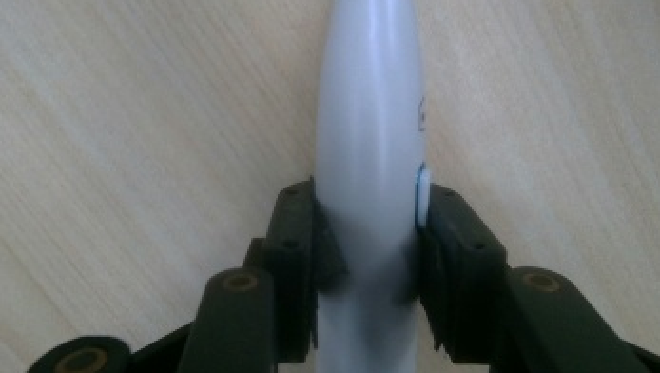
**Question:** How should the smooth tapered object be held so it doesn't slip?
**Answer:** Firmly but gently, from both sides

**Question:** Nearer to camera: point (2, 48), or point (352, 155)?
**Answer:** Point (352, 155)

**Question:** Is the point at pixel (368, 149) set back farther from the camera than point (499, 115)? Write 1 for yes and 0 for no.
**Answer:** 0

**Question:** Please give distance of the point at pixel (368, 149) from point (497, 345). [inches]
**Answer:** 1.7 inches

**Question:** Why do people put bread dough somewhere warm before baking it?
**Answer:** Warmth helps the yeast work faster so the dough rises.

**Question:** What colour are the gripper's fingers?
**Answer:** Black

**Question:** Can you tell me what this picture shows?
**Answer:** A black robotic gripper is closed around a smooth, pale, tapered object in front of a light wood-grain surface.

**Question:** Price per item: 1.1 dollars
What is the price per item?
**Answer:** 1.1 dollars

